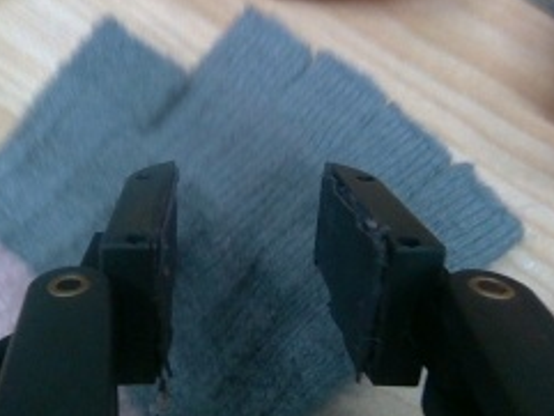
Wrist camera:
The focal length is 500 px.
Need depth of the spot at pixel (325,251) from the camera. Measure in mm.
~91 millimetres
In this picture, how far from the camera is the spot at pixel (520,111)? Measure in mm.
~159 millimetres
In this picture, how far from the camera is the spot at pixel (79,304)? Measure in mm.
~60 millimetres
